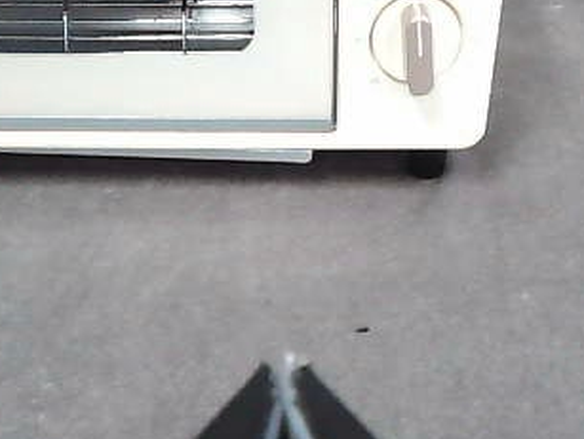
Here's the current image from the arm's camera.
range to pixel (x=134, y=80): 361mm.
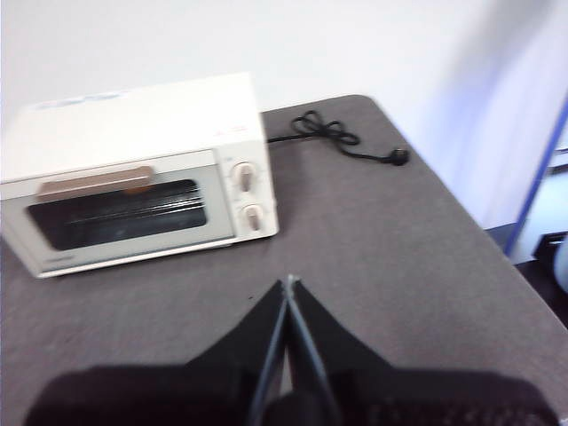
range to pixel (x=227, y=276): 601mm.
